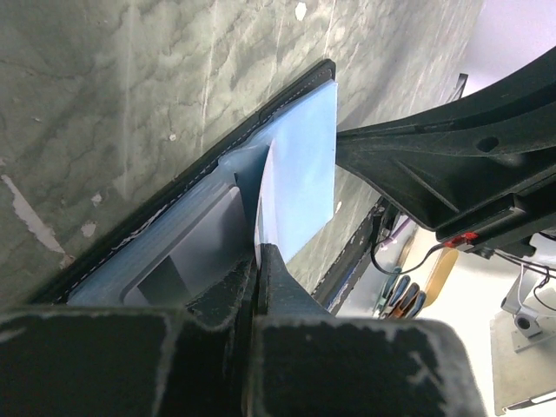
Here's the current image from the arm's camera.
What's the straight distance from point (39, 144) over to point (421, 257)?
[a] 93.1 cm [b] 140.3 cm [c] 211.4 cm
a
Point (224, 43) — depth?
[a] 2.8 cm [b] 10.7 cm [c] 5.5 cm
b
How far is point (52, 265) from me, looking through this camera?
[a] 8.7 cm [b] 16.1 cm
a
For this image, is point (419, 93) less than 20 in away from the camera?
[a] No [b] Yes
b
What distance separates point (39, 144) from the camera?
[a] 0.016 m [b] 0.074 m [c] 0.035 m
b
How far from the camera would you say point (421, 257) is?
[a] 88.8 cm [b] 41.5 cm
a
